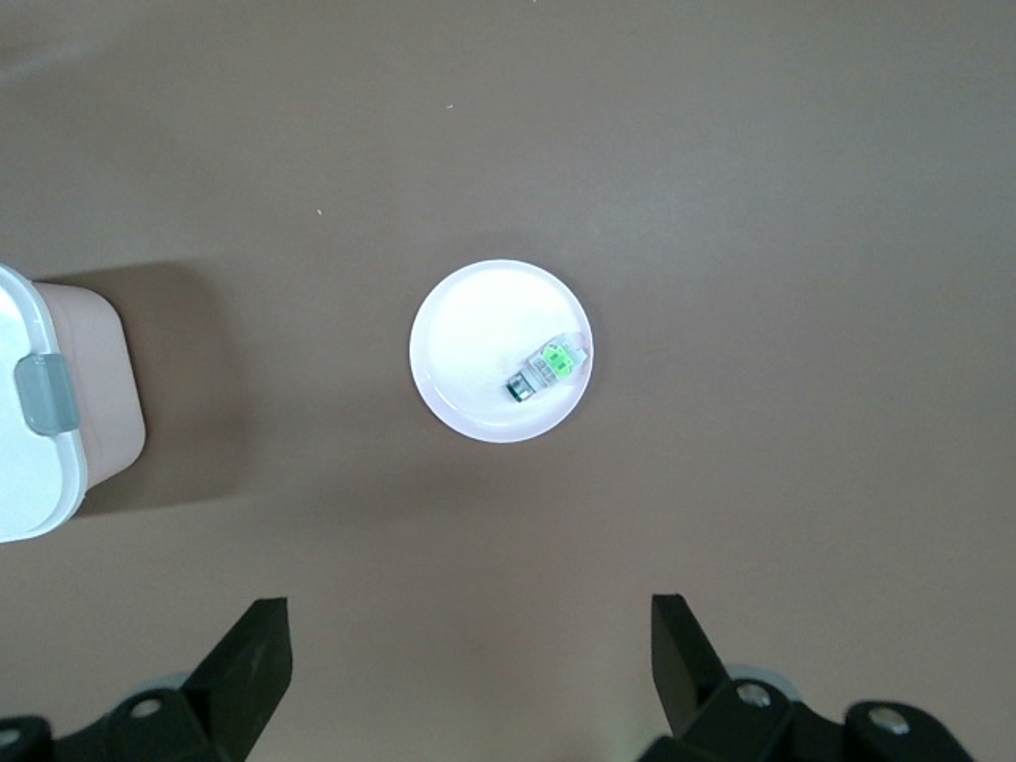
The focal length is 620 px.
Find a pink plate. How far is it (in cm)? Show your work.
Pixel: (459, 340)
Endpoints: (436, 286), (567, 417)
Size in pixels = sqrt((567 - 436)**2 + (417 - 286)**2) = 185 px
True size ~ 18.6 cm
Distance from the camera = focal length * true size / size in pixels = 620 * 18.6 / 185 = 62.3 cm
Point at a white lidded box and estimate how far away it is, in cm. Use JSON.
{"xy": [32, 461], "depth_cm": 50.1}
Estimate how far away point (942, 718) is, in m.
0.68
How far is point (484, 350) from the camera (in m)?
0.62
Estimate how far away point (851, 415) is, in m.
0.63
